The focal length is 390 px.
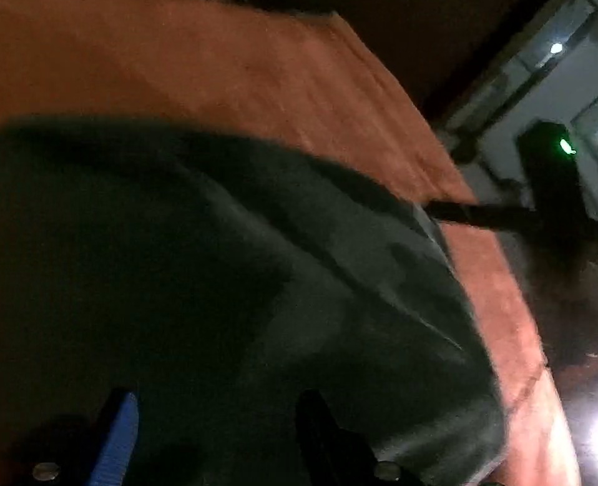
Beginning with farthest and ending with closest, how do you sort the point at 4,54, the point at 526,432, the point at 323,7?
the point at 323,7 > the point at 526,432 > the point at 4,54

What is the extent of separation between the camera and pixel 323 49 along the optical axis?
67.5cm

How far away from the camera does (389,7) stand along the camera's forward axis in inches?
51.56

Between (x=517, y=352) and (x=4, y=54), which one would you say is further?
(x=517, y=352)

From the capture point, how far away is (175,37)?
42.5 cm

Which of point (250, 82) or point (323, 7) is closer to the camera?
point (250, 82)

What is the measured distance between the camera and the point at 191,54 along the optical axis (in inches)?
16.42

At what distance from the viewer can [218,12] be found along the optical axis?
543 millimetres

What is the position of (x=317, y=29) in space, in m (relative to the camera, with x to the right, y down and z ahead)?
(0.062, -0.464, 0.746)

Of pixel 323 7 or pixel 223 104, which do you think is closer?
pixel 223 104

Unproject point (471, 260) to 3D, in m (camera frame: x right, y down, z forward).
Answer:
(0.256, 0.018, 0.526)

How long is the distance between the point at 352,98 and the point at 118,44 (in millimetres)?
370

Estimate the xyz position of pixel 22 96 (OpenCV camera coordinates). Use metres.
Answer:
(-0.223, -0.136, 0.248)

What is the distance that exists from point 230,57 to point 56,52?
224 mm

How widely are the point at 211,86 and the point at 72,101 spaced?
0.525 ft

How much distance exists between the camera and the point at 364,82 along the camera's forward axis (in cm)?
67.9

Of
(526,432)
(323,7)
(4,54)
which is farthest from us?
(323,7)

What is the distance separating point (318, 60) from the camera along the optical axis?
2.031 ft

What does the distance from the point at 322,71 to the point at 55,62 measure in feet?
1.38

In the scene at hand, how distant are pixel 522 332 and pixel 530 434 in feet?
0.54

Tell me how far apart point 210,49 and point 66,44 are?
187 millimetres

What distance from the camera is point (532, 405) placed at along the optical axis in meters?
0.46

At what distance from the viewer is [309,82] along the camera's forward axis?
0.54 metres
